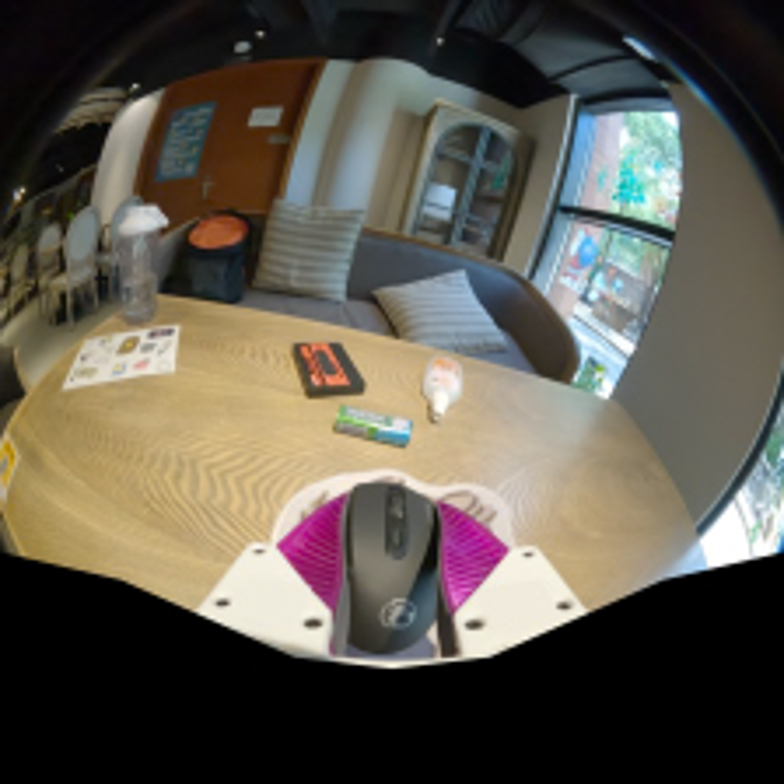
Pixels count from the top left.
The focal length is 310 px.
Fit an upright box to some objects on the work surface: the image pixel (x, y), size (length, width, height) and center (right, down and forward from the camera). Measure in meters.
green battery pack: [348, 421]; [0.084, 0.024, 0.022]; [-0.021, 0.041, 0.347] m

